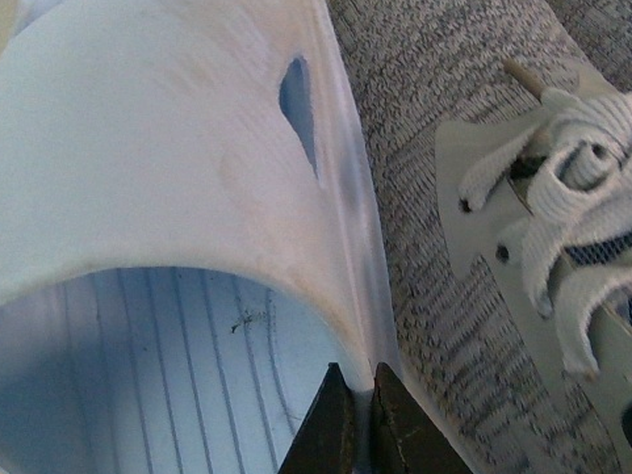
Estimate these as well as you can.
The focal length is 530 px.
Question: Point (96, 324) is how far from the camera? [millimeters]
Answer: 140

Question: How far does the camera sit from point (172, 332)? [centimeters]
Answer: 14.7

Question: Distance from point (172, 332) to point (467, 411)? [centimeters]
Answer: 8.2

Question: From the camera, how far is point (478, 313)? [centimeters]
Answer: 11.1

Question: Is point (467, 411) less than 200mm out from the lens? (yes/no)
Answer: Yes

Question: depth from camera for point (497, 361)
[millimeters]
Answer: 108

